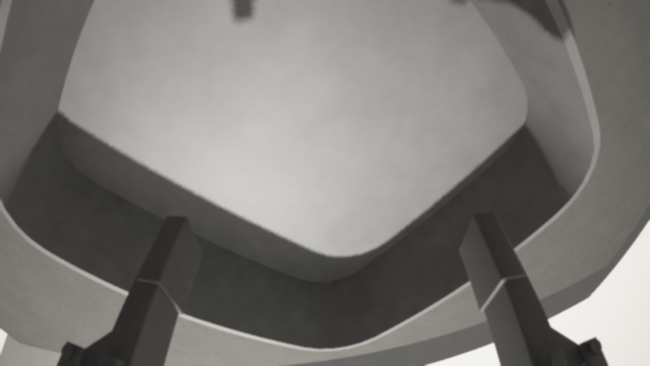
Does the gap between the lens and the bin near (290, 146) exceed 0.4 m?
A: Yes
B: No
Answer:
B
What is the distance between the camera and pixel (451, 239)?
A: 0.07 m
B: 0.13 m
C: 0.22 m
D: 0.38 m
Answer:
C
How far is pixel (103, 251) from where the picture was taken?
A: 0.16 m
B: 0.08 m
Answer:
A
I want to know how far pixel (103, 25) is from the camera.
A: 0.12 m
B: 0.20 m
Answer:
A
